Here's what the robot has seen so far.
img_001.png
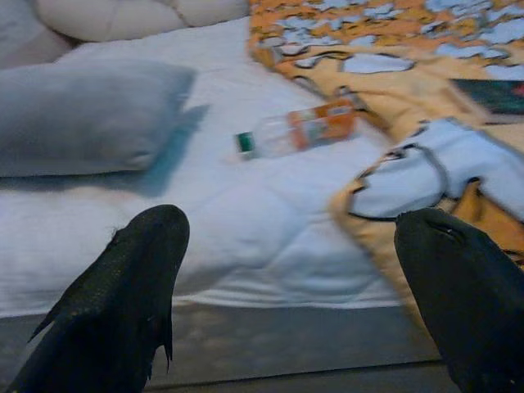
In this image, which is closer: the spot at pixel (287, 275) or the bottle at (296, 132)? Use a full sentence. Of the spot at pixel (287, 275) and the bottle at (296, 132), the one in front from the camera's view is the spot at pixel (287, 275).
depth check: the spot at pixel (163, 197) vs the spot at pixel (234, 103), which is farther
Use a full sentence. Comparing how far the spot at pixel (163, 197) and the spot at pixel (234, 103) are from the camera, the farther is the spot at pixel (234, 103).
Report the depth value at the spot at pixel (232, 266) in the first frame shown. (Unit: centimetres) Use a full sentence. The distance from the camera to the spot at pixel (232, 266) in the first frame shown is 40.1 cm.
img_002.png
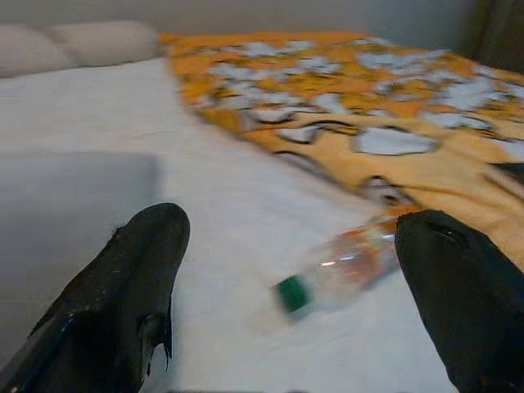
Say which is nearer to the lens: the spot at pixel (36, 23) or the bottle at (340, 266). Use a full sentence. Measured from the camera, the closer of the spot at pixel (36, 23) and the bottle at (340, 266) is the bottle at (340, 266).
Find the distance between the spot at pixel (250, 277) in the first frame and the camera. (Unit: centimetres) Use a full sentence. Seen from the camera, the spot at pixel (250, 277) in the first frame lies at a depth of 40.2 cm.
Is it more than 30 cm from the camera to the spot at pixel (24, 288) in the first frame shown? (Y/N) Y
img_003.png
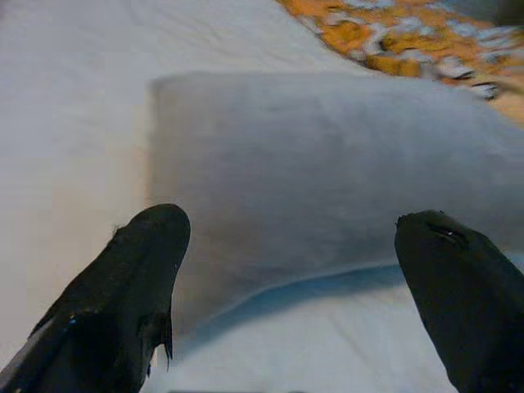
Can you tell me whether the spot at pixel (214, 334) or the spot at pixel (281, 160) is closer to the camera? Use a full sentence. Of the spot at pixel (214, 334) and the spot at pixel (281, 160), nearest the camera position is the spot at pixel (281, 160).
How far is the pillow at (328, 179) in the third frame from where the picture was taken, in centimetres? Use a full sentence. The pillow at (328, 179) in the third frame lies at roughly 22.7 cm from the camera.
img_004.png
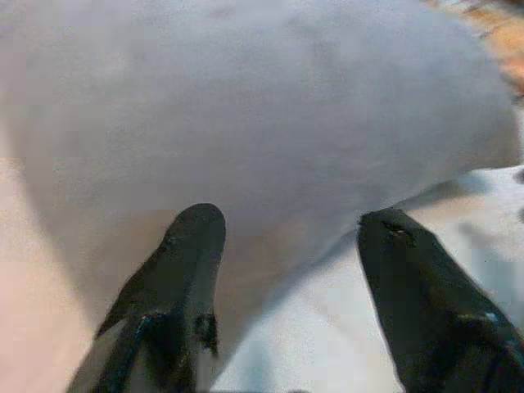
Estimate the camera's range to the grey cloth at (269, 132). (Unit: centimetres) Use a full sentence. From the viewpoint of this photo, the grey cloth at (269, 132) is 14.5 cm away.
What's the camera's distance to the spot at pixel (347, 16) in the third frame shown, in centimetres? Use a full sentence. From where the picture was taken, the spot at pixel (347, 16) in the third frame shown is about 94.5 cm away.
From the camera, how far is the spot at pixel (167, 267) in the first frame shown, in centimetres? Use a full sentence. In camera coordinates, the spot at pixel (167, 267) in the first frame shown has a depth of 8.4 cm.
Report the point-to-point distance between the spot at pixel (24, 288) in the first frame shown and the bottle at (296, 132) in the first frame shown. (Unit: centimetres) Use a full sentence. The distance separating the spot at pixel (24, 288) in the first frame shown and the bottle at (296, 132) in the first frame shown is roughly 40.3 cm.
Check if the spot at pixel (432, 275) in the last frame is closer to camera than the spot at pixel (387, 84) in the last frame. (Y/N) Y
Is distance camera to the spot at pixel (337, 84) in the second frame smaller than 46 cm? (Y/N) N
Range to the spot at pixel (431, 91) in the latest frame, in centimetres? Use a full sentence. Seen from the camera, the spot at pixel (431, 91) in the latest frame lies at a depth of 19.7 cm.
